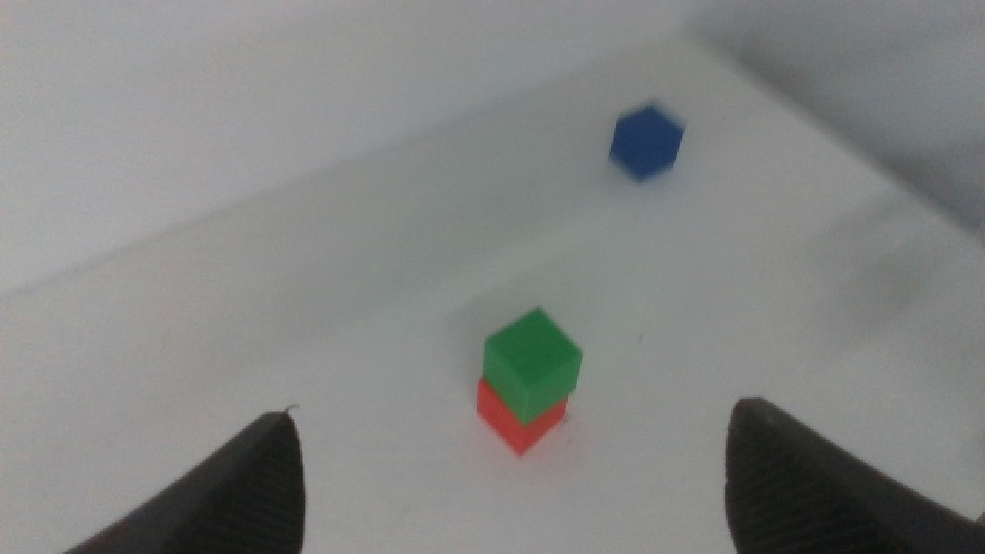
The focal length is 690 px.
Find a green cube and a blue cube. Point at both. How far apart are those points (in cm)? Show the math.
Green cube: pixel (531, 363), depth ~ 47.1 cm
Blue cube: pixel (648, 136), depth ~ 71.0 cm
Gap in the image plane ~ 24.2 cm
Depth gap = 71.0 - 47.1 = 23.9 cm
Total distance = sqrt(gap in the image plane**2 + depth gap**2) = sqrt(24.2**2 + 23.9**2) = 34.0 cm
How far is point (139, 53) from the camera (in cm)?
54.9
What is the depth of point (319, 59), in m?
0.646
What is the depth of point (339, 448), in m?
0.540
